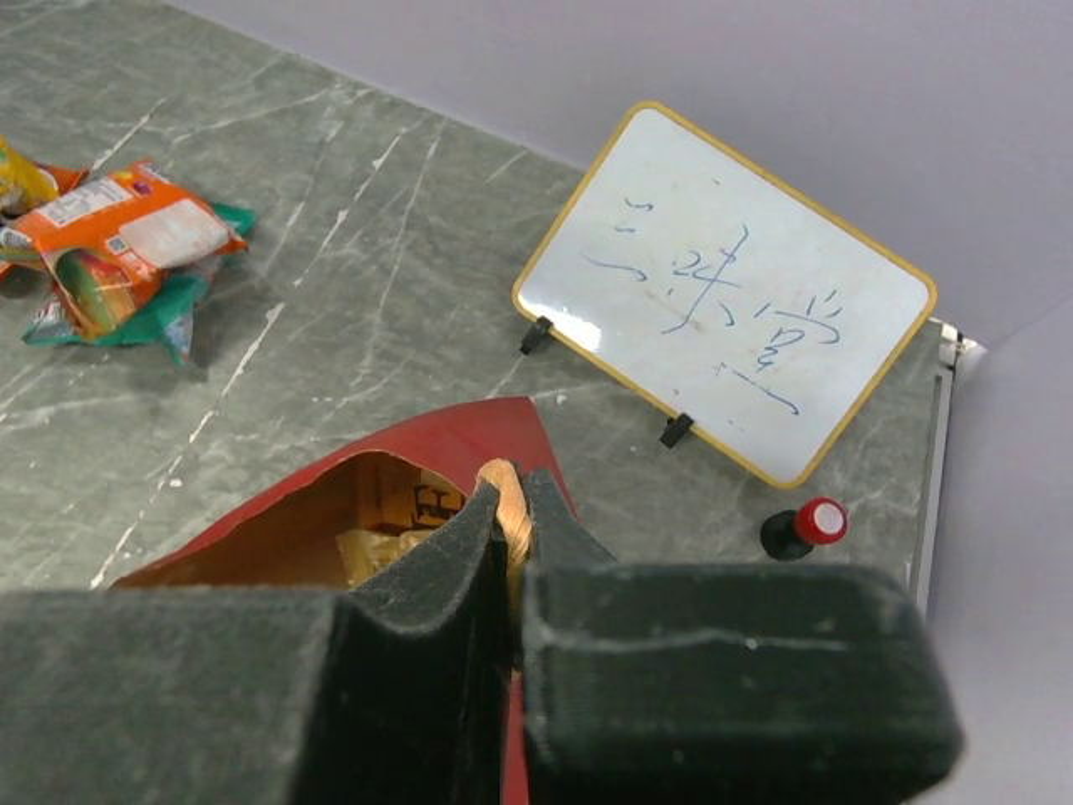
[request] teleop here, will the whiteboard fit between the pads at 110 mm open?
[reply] No
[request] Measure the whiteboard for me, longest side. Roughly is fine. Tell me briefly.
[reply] At its longest, the whiteboard measures roughly 298 mm.
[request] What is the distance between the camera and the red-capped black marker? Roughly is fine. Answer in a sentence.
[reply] From the look of it, the red-capped black marker is 529 mm from the camera.
